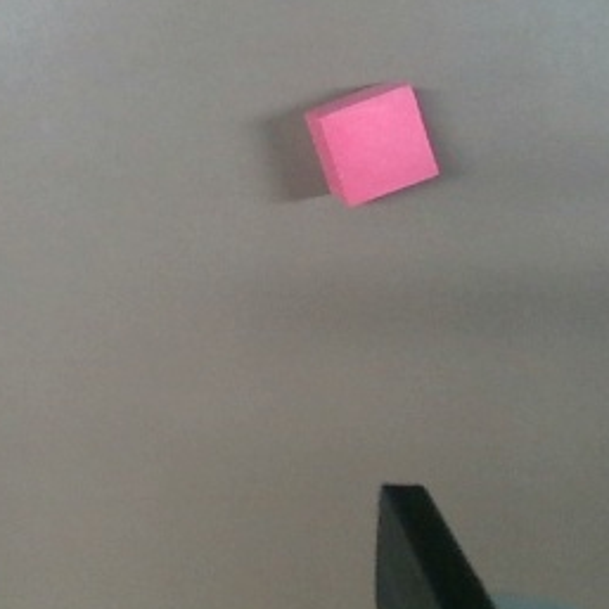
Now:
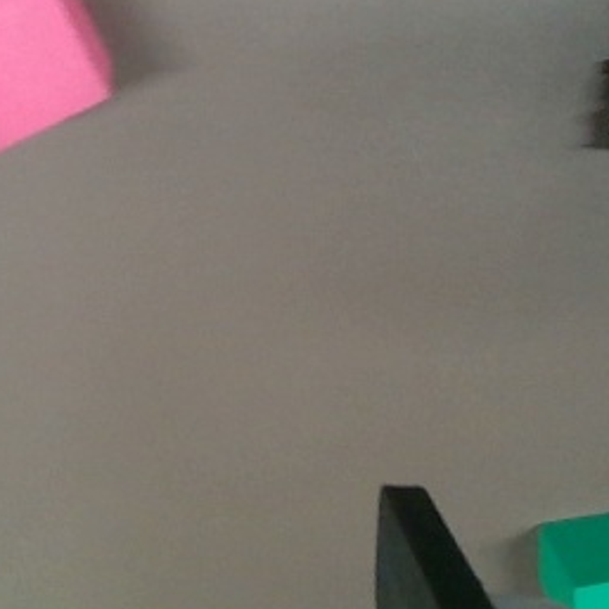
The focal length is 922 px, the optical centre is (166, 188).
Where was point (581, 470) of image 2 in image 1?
out of view
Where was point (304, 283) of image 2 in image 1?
[530, 350]
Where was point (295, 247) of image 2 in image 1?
[526, 320]
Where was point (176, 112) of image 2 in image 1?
[453, 207]
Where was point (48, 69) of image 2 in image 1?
[402, 152]
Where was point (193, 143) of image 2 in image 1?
[462, 231]
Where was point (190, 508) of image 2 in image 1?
hidden
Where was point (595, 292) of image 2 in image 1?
out of view
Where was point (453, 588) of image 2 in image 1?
on the gripper
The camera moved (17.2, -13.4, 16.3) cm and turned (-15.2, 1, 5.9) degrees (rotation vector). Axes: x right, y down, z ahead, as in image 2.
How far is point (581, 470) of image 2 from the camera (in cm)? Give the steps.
In image 1: out of view, so can't triangulate
Estimated depth ~ 54.3 cm
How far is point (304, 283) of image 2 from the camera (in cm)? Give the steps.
In image 1: (530, 350)
Lens distortion: small
With the camera's turn undone = (530, 350) rotated by (15.2, -1, -5.9) degrees = (511, 67)
Shift in y = 67 - 283 = -216 px
Pixels from centre = 67 - 188 = -121 px
Depth = (focal length * move down - pixels from centre * move ahead) / shift = (922 * (-13.4) - (-121) * 16.3) / (-216) = (-12354.8 - (-1972.3)) / (-216) = -10382.5 / (-216) = 48.1 cm
